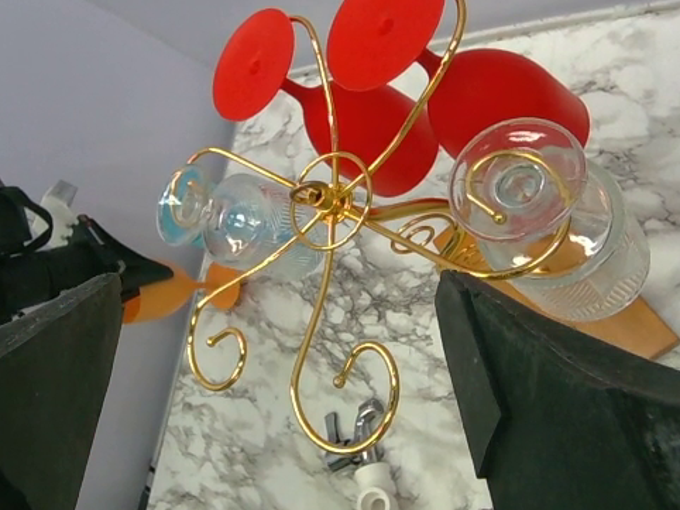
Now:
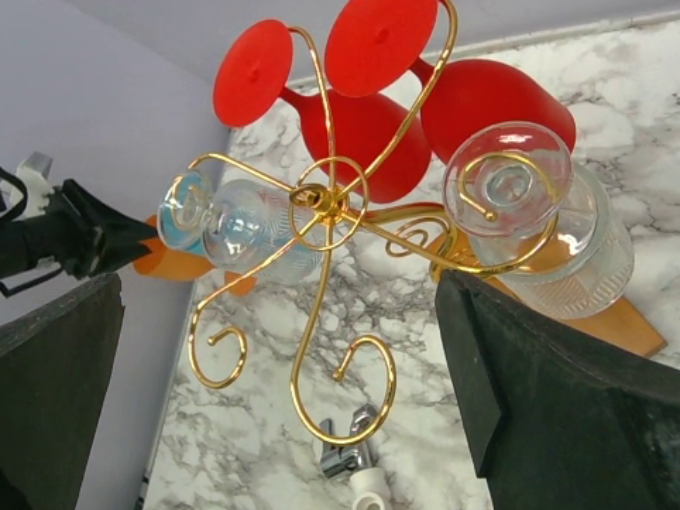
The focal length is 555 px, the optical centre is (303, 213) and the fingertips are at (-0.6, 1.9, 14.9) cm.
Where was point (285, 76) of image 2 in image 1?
[287, 67]
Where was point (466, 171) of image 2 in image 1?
[474, 170]
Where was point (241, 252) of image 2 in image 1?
[243, 248]
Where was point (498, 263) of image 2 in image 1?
[508, 268]
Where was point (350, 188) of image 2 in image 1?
[353, 185]
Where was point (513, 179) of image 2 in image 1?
[523, 179]
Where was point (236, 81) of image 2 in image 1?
[236, 73]
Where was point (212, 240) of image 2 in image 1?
[213, 237]
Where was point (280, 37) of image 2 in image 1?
[280, 27]
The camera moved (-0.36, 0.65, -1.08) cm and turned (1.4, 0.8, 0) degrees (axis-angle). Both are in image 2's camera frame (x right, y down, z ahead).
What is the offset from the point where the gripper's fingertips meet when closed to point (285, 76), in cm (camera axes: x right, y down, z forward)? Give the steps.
Same point in image 1: (287, 67)
Lens distortion: small
Corrected for the turn = (287, 67) rotated by (-1.4, -0.8, 0) degrees = (279, 81)
Disparity in x = 279 − 285 = -6 px, too small to triangulate
Depth by eye ≈ 33.6 cm
Right of the camera = (x − centre x) × depth / focal length = (285 − 303) × 33.6 / 555 = -1.1 cm
Down from the camera = (y − centre y) × depth / focal length = (76 − 213) × 33.6 / 555 = -8.3 cm
From the fingertips = (right, down, depth) − fingertips = (-1.1, -8.3, 33.6) − (-0.6, 1.9, 14.9) = (-0.5, -10.2, 18.7) cm
If I closed now, would that point be between the fingertips? no
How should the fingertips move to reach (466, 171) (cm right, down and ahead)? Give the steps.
Same point in image 1: (474, 170)
Lens distortion: small
Corrected for the turn = (474, 170) rotated by (-1.4, -0.8, 0) degrees = (465, 184)
Disparity in y = 184 − 171 = 13 px
Pixels from centre = 184 − 213 = -29 px
Depth = (focal length × move down − pixels from centre × move ahead) / disparity = (555 × 0.65 − (-29) × (-1.08)) / 13 = (360.75 − 31.32) / 13 = 329.43 / 13 = 25.3 cm
Right of the camera = (x − centre x) × depth / focal length = (466 − 303) × 25.3 / 555 = 7.4 cm
Down from the camera = (y − centre y) × depth / focal length = (171 − 213) × 25.3 / 555 = -1.9 cm
From the fingertips = (right, down, depth) − fingertips = (7.4, -1.9, 25.3) − (-0.6, 1.9, 14.9) = (8.0, -3.8, 10.4) cm
If I closed now, would that point be between the fingertips? no
